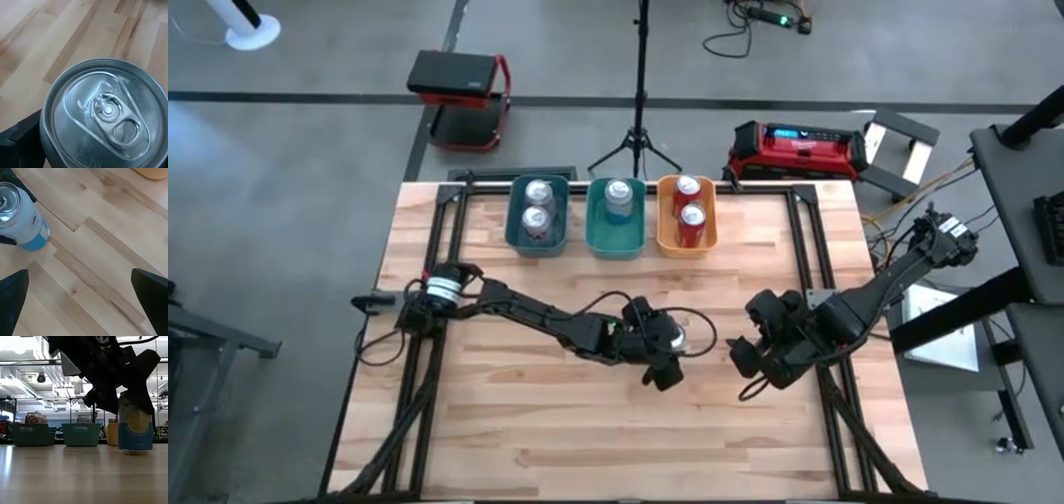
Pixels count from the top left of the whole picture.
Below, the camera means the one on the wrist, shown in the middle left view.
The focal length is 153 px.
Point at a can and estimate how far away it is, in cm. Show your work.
Pixel: (12, 214)
Endpoints: (4, 235), (27, 193)
Span in the image = sqrt((27 - 4)^2 + (235 - 193)^2) = 48 px
Real span: about 6.1 cm
Distance from the camera = focal length * real span / span in the image = 153 * 6.1 / 48 = 19.4 cm
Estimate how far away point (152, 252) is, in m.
0.261
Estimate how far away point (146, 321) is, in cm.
23.9
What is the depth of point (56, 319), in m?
0.257
